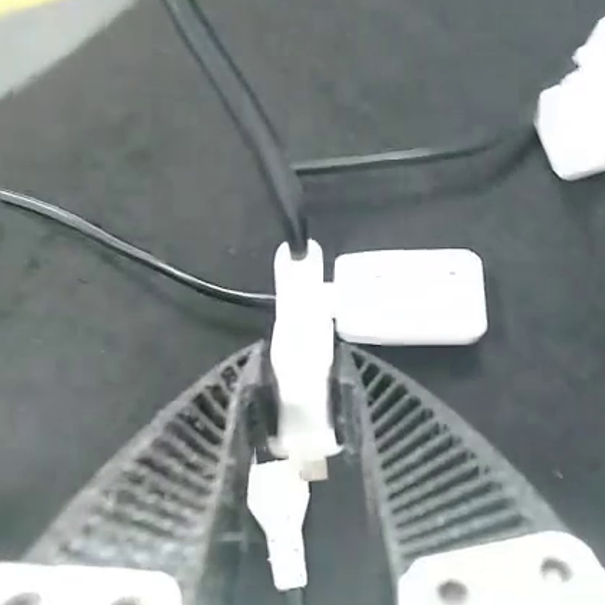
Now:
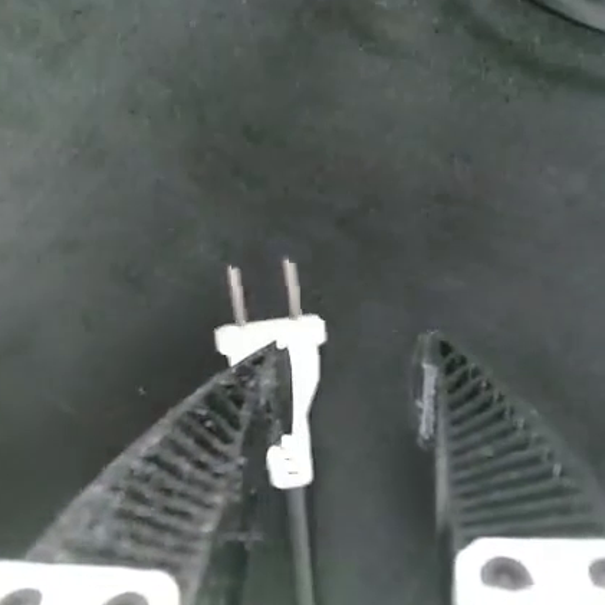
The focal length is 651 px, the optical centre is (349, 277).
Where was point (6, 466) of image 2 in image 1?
hidden
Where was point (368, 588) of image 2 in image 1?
out of view
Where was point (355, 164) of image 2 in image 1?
hidden
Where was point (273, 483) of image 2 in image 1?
[273, 590]
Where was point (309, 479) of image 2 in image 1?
[301, 585]
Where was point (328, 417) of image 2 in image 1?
[313, 533]
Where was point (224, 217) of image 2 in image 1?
hidden
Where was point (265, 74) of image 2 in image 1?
[262, 294]
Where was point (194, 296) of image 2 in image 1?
hidden
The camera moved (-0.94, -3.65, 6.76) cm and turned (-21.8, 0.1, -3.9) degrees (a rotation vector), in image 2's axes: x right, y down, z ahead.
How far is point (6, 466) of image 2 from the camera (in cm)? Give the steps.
Match in image 1: hidden, so can't triangulate
Estimated depth: about 15.9 cm
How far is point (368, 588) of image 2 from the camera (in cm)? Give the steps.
Match in image 1: out of view, so can't triangulate
Estimated depth: about 15.8 cm
